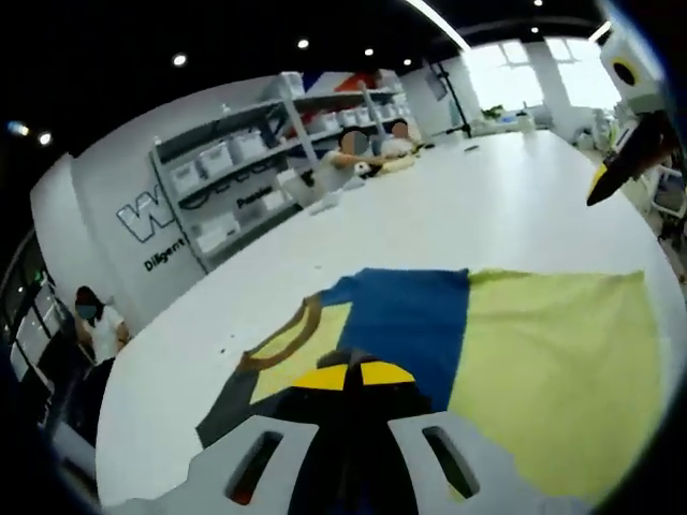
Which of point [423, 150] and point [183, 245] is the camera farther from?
Point [183, 245] is deeper.
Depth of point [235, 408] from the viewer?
Approximately 0.6 feet.
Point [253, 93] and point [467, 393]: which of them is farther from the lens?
I think point [253, 93].
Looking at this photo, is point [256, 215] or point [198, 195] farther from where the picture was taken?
I think point [256, 215].
